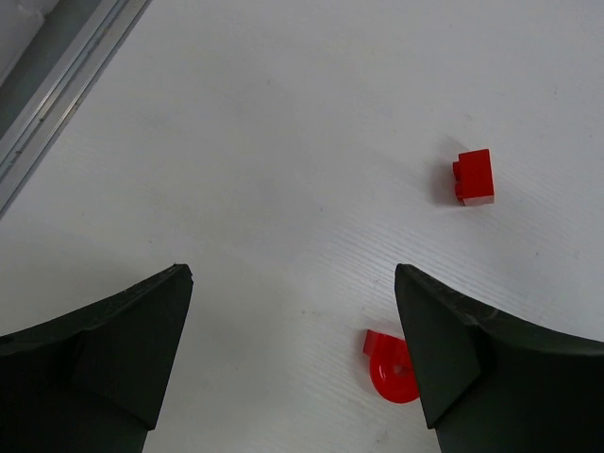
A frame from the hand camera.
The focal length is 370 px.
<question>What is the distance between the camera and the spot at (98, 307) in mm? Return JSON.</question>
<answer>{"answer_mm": 98}</answer>
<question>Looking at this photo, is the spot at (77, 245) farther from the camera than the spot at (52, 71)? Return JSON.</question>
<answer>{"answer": false}</answer>
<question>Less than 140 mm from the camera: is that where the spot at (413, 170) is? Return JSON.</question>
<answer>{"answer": false}</answer>
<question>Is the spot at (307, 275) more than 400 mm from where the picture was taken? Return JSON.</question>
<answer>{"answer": false}</answer>
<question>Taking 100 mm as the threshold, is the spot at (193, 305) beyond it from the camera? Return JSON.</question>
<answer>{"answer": true}</answer>
